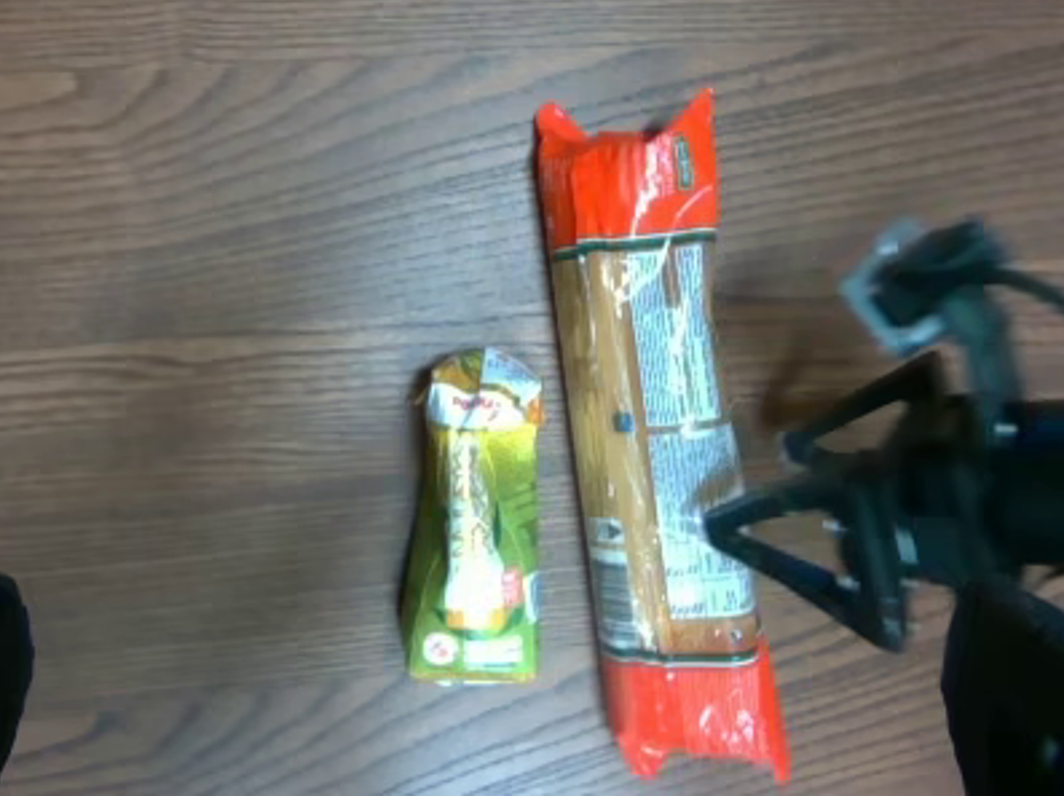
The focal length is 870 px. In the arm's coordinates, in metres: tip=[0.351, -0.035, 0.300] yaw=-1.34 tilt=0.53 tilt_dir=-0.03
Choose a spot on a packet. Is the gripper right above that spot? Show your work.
Packet: pixel (625, 180)
Going straight down, the gripper lands at: (370, 426)
Offset right in the image ≈ 0.104 m
Offset up in the image ≈ 0.108 m
Image right, in the arm's axes = (cos(yaw), sin(yaw)) = (cos(-1.34), sin(-1.34)) = (0.229, -0.973)
Image up, in the arm's axes = (-sin(yaw), cos(yaw)) = (0.973, 0.229)
Move = offset right × image right + offset up × image up = 0.104 × (0.229, -0.973) + 0.108 × (0.973, 0.229) = (0.129, -0.076) m
Target = tip + move = (0.351, -0.035) + (0.129, -0.076) = (0.480, -0.111) m
Length of the move = √(0.129² + (-0.076)²) = 0.150 m
Lined up (within 0.02 m)? 0.150 ≥ 0.02, so no
